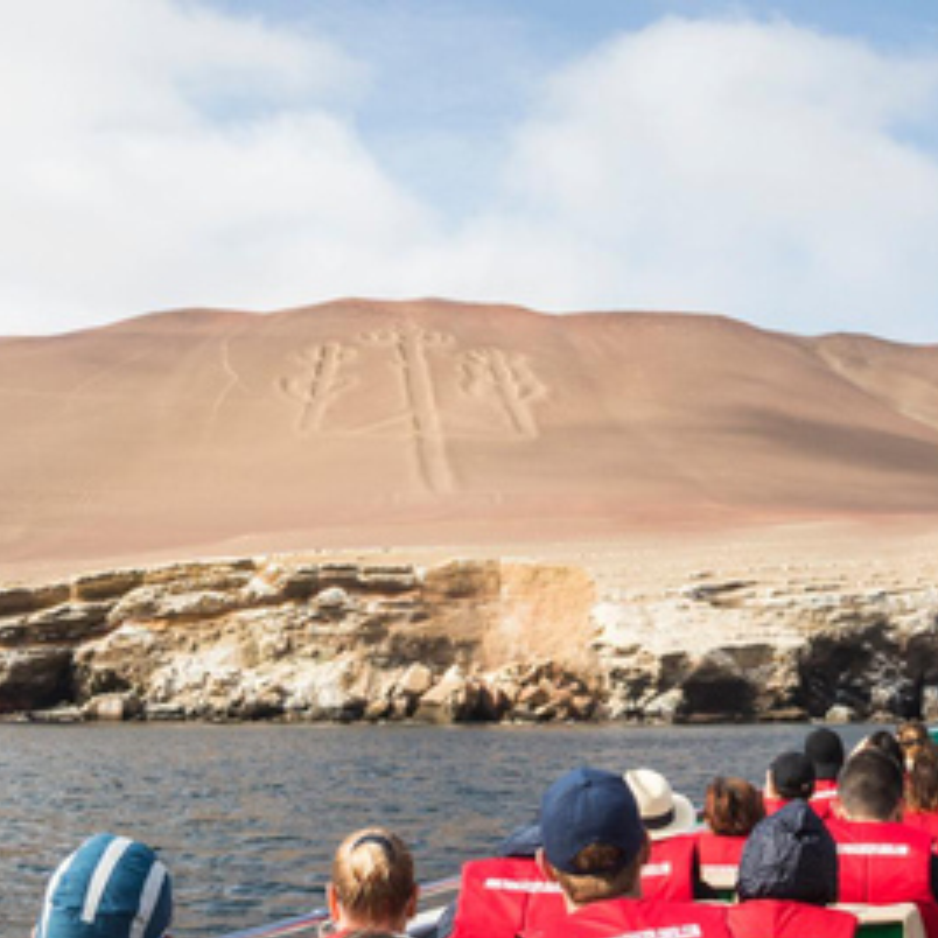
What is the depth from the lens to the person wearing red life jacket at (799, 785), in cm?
680.9
